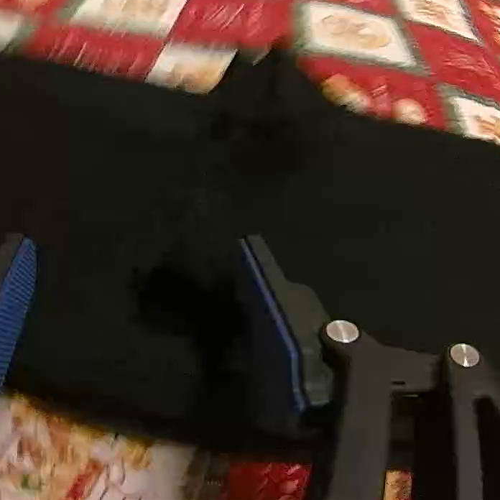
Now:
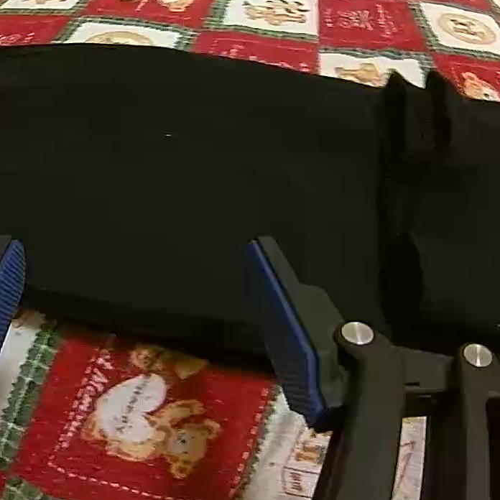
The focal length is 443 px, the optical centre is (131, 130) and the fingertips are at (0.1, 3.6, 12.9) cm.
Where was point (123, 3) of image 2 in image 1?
out of view
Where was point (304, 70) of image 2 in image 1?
[136, 63]
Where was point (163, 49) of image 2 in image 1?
out of view
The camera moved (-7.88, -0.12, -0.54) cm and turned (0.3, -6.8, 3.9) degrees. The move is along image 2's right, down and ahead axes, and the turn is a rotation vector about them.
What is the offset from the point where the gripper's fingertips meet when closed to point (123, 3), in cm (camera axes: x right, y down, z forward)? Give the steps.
Match in image 1: out of view, so can't triangulate
Estimated depth ~ 35.1 cm
Right of the camera ~ -0.7 cm
Down from the camera ~ -10.3 cm
From the fingertips = (right, down, depth) - fingertips = (-0.7, -10.3, 35.1) - (0.1, 3.6, 12.9) = (-0.8, -13.9, 22.2) cm
Would the fingertips close on that exact spot? no
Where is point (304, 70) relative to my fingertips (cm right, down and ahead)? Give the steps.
Match in image 1: (136, 63)
Lens distortion: too large to triangulate
Estimated depth ~ 26.7 cm
Right of the camera ~ 11.1 cm
Down from the camera ~ -3.9 cm
From the fingertips = (right, down, depth) - fingertips = (11.1, -3.9, 26.7) - (0.1, 3.6, 12.9) = (11.0, -7.5, 13.8) cm
Would the fingertips close on that exact spot? no
